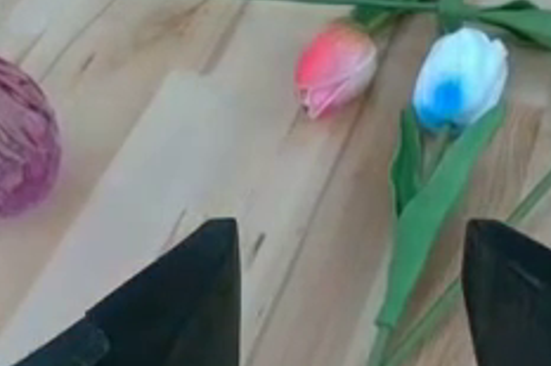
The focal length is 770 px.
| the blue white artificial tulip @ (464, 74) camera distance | 13 inches |
